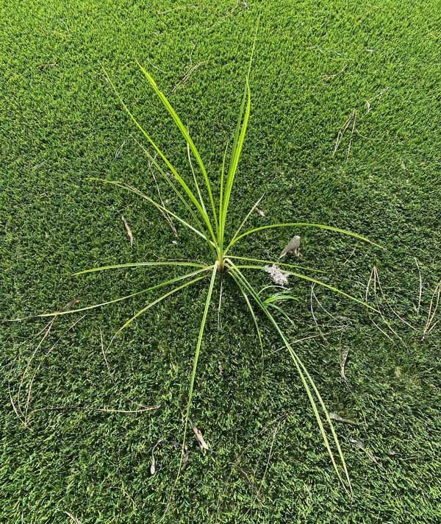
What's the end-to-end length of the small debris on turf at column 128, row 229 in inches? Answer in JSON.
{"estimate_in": 1.7}
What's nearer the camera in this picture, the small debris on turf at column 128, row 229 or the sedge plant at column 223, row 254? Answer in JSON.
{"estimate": "sedge plant"}
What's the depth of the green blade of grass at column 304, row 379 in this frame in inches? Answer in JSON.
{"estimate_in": 17.4}
